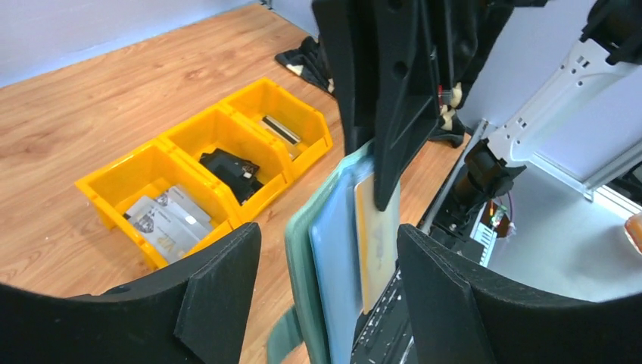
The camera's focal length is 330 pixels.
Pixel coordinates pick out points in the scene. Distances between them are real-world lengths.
The distance separating point column 291, row 174 and point column 129, row 199 is roughly 246 mm.
When point column 469, row 341 and point column 352, row 272 are compared by camera distance, the farther is point column 352, row 272.
The estimated distance from point column 352, row 272 to point column 45, row 167 is 544 mm.
From the viewpoint of this photo, point column 272, row 153 is 527 mm away.
